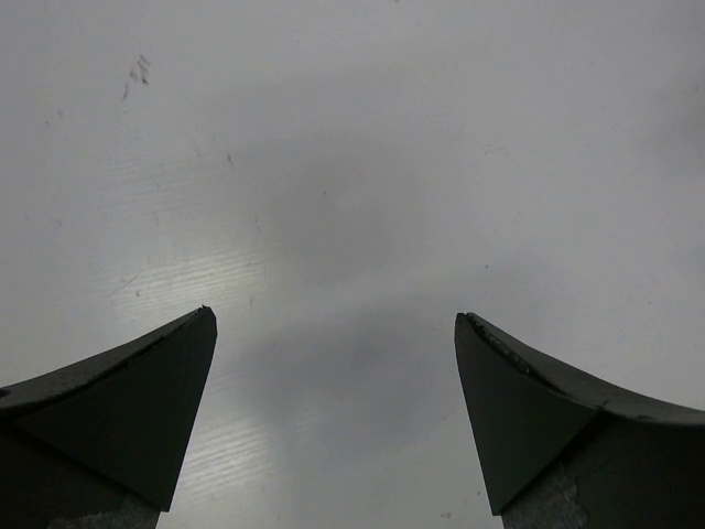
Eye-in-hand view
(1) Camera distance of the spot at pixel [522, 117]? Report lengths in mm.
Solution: ~425 mm
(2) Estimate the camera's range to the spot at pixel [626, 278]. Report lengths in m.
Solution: ~0.431 m
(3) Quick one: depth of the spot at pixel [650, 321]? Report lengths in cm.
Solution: ~43.2 cm
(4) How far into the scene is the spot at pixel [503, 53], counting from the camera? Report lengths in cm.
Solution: ~42.7 cm
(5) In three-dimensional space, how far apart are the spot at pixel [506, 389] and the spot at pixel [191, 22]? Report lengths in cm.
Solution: ~40.0 cm
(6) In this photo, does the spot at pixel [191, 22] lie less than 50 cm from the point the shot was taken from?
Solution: Yep
